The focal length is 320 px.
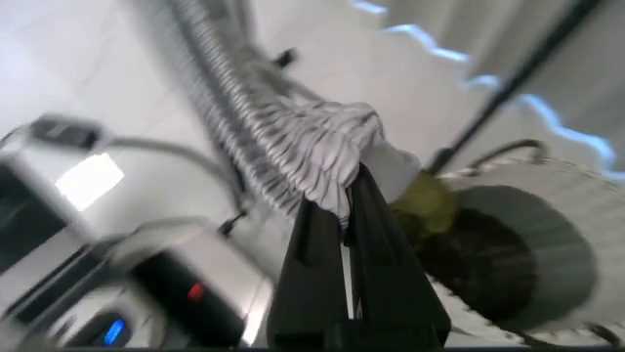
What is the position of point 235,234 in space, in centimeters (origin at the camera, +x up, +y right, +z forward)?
(-18.7, -23.0, 99.3)

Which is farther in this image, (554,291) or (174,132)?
(174,132)

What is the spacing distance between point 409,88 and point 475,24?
0.321m

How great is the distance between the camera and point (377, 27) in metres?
1.383

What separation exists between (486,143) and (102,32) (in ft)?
5.365

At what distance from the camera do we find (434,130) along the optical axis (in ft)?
3.853

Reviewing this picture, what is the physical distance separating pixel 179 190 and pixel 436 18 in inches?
46.46

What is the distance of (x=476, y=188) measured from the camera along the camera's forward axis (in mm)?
767

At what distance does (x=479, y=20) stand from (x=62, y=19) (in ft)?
5.614

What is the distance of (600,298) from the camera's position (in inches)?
24.63

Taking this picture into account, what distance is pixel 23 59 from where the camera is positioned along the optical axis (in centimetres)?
123.9

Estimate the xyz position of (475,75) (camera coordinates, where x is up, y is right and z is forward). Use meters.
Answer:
(0.393, 0.660, 1.239)

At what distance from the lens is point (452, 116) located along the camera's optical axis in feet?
3.945

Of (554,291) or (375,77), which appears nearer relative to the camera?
(554,291)

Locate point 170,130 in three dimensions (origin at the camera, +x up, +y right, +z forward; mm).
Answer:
(162, -505, 1147)

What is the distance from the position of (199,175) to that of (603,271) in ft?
3.622

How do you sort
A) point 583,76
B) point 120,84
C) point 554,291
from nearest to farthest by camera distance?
point 554,291
point 583,76
point 120,84

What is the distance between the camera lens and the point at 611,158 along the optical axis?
1103mm

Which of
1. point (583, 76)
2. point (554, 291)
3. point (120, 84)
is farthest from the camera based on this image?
point (120, 84)

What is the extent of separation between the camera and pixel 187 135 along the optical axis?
1141 mm

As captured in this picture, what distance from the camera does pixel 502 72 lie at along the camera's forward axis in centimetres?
118.2

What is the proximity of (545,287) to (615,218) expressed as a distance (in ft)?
0.806
